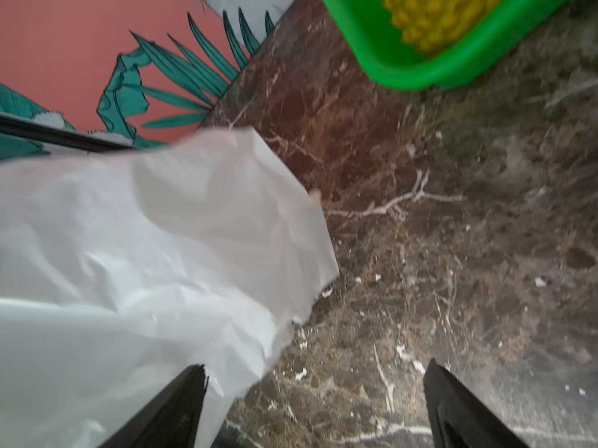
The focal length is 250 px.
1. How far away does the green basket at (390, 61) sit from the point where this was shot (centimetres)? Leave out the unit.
21.7
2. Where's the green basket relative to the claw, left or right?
right
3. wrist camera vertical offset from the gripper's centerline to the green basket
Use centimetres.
11.3 up
